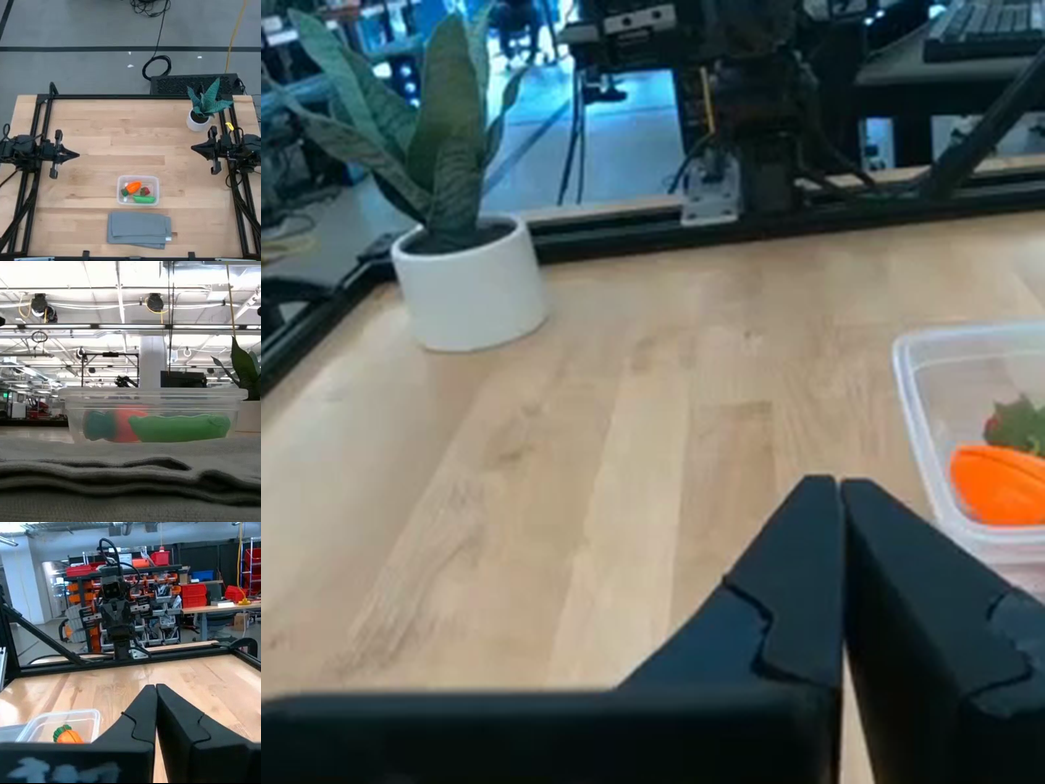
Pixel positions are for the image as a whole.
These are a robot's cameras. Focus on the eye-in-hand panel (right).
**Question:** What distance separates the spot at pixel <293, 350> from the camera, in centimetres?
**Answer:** About 67.2 cm

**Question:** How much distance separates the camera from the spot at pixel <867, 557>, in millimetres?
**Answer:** About 83 mm

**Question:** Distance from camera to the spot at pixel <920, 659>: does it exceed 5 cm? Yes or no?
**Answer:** Yes

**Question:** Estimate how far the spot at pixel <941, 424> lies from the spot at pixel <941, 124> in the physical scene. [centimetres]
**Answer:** About 74.3 cm

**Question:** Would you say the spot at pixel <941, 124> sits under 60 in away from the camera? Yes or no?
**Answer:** Yes

